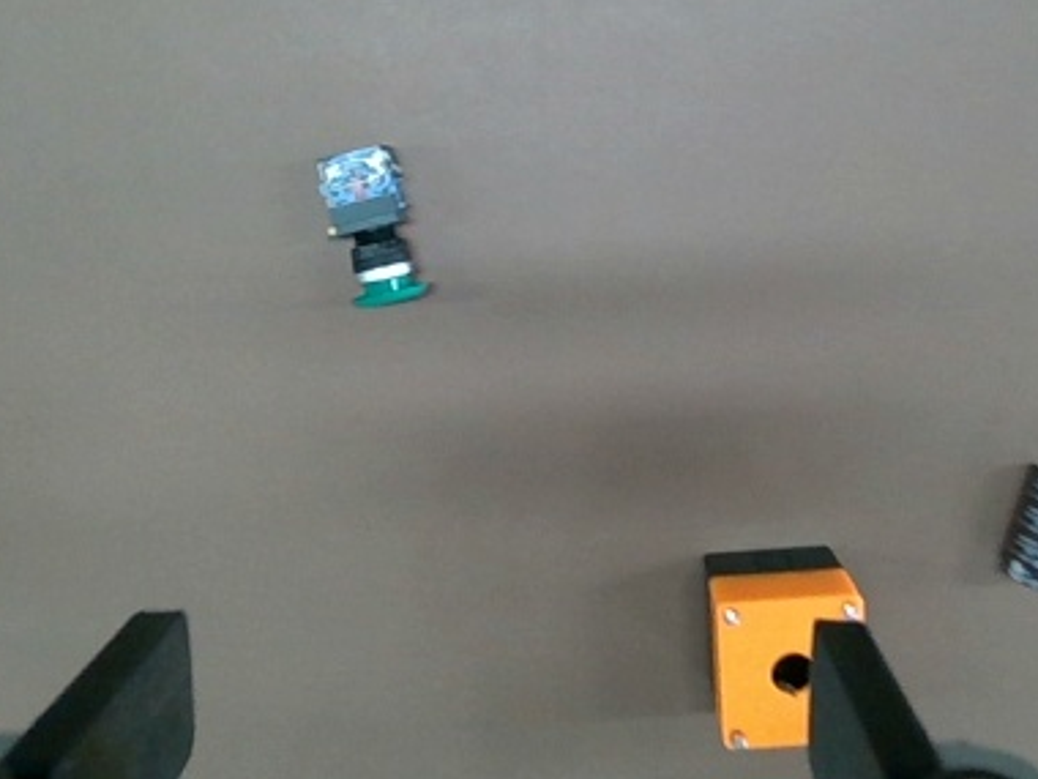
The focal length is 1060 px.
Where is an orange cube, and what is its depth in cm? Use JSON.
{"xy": [774, 649], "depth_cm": 52.3}
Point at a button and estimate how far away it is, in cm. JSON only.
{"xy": [367, 228], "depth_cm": 52.3}
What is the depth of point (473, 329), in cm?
56.4
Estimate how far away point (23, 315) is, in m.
0.56
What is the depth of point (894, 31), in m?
0.54
